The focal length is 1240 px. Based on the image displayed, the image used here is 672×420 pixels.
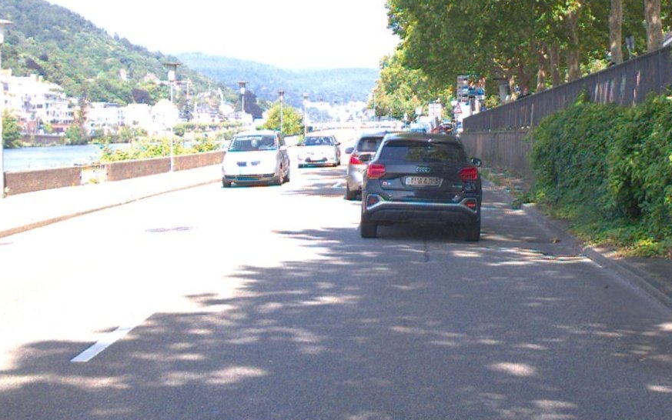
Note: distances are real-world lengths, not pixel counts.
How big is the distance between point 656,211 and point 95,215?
1396cm

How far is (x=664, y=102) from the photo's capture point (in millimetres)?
15984

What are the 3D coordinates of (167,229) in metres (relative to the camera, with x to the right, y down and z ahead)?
(-2.79, 0.30, 21.09)

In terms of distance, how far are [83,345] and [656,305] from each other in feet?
16.8

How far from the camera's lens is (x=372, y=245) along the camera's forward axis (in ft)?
57.0

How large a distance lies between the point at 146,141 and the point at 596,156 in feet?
121

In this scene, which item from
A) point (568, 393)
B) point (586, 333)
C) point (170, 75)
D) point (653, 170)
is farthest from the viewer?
point (170, 75)

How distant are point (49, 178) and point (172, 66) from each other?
16965mm

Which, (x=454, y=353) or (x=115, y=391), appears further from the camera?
(x=454, y=353)

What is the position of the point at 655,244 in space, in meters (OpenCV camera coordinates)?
(3.74, 0.39, 14.38)

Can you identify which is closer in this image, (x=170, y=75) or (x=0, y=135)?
(x=0, y=135)

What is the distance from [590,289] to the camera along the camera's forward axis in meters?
12.4

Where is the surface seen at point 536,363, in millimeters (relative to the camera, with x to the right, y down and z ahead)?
(1375, 1006, 8534)

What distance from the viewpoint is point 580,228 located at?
59.5 feet

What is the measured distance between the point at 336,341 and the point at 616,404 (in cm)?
281

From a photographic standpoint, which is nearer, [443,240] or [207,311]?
[207,311]

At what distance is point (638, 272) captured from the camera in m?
12.8

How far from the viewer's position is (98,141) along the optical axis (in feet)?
158

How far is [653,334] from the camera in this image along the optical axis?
9.71 m

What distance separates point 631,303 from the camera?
1139 centimetres

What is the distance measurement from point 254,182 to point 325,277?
24.9m

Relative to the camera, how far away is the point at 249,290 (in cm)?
1244

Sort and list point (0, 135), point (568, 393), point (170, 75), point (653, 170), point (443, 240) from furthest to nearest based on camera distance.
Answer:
point (170, 75) > point (0, 135) > point (443, 240) > point (653, 170) > point (568, 393)
